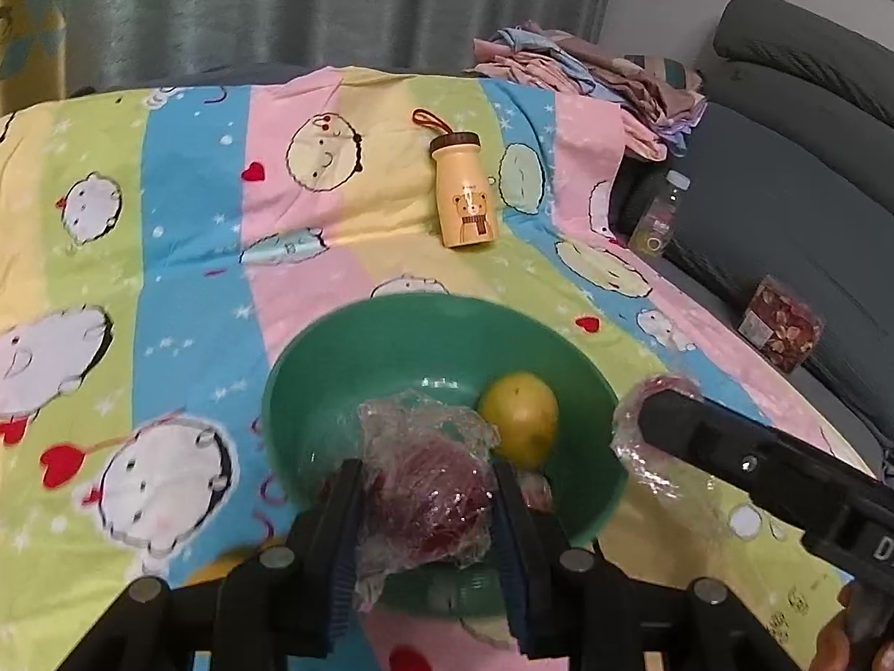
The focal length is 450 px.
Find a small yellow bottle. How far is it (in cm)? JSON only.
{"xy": [465, 190], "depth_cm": 50.0}
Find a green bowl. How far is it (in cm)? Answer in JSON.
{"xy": [315, 395], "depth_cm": 27.8}
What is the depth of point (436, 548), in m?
0.102
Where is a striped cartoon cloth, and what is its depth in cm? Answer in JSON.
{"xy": [66, 322], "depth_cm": 33.6}
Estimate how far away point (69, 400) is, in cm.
27.5
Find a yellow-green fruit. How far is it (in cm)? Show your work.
Location: (520, 417)
Endpoints: (503, 376), (545, 462)
Apparent span = √((545 − 503)² + (462 − 376)²) = 96 px
Actual span ≈ 6.4 cm
Distance = focal length × actual span ÷ apparent span = 450 × 6.4 ÷ 96 = 30.0 cm
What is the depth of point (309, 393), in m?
0.272
